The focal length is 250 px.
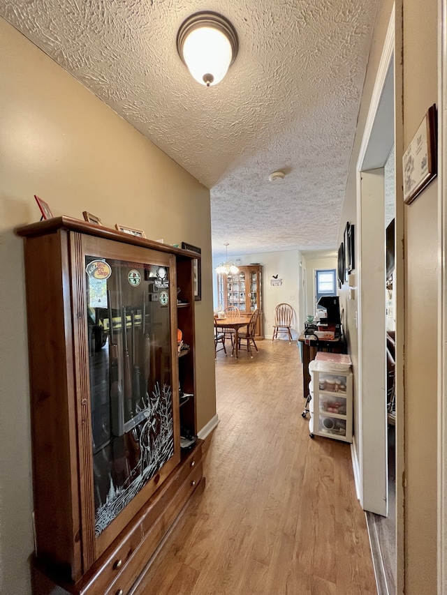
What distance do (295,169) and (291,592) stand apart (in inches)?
108

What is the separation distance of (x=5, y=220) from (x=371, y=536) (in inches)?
90.7

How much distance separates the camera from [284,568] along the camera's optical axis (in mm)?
1186

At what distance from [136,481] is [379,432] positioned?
135 cm

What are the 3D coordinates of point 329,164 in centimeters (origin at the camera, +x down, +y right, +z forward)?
(-118, 94, 217)

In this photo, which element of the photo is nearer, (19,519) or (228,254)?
(19,519)

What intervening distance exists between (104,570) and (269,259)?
21.6ft

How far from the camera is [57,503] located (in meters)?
0.90

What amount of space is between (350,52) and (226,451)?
270cm

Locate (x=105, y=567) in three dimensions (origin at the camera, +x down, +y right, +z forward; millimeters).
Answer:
(1031, -452, 935)

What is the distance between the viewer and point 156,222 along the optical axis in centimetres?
176

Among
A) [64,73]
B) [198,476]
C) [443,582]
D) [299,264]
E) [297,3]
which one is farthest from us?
[299,264]

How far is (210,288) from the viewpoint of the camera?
254cm

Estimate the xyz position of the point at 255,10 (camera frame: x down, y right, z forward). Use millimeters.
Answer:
(-1100, 122, 939)

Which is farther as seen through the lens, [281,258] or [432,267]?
[281,258]

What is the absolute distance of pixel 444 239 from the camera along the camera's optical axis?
0.43 meters

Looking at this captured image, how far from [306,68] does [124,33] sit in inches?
32.8

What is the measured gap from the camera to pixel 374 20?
3.24ft

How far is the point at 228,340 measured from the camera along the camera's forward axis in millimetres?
6922

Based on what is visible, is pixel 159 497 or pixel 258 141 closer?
pixel 159 497

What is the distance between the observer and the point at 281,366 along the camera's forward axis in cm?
434

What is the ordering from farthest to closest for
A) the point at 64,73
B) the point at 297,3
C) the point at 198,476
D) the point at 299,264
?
1. the point at 299,264
2. the point at 198,476
3. the point at 64,73
4. the point at 297,3

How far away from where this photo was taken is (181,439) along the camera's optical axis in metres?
1.63
